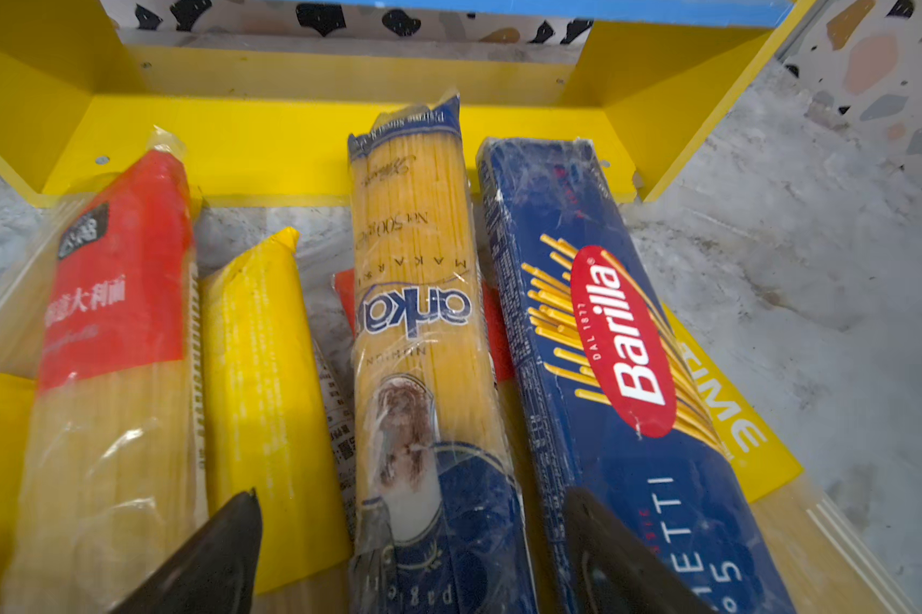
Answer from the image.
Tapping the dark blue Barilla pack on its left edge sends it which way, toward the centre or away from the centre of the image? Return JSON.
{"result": "away from the centre"}
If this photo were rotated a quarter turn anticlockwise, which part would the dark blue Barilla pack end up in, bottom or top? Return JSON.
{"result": "top"}
